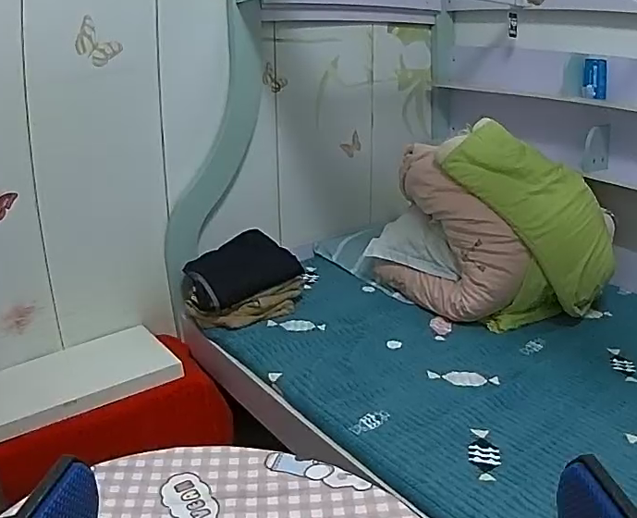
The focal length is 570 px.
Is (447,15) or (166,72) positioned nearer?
(166,72)

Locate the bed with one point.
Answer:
(560, 400)

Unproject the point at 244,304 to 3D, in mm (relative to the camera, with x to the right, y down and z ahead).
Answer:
(-210, 129, 1612)

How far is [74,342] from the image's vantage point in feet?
5.30

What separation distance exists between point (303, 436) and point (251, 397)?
250 millimetres

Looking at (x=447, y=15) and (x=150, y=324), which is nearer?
(x=150, y=324)

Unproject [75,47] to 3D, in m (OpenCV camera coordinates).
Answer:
(-0.668, -0.592, 1.404)

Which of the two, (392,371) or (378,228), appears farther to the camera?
(378,228)

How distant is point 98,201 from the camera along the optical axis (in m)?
1.56

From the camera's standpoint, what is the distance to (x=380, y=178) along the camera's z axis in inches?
84.83

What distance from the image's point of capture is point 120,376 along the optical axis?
56.93 inches

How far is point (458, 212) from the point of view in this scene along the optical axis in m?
1.56

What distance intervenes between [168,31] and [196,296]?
78.5 cm

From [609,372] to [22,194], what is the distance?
162.5 centimetres

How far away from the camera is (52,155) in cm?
144.9

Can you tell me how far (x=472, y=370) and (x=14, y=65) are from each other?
1436 mm

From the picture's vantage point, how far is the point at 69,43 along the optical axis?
1.39 metres

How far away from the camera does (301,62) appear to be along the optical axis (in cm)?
183.1
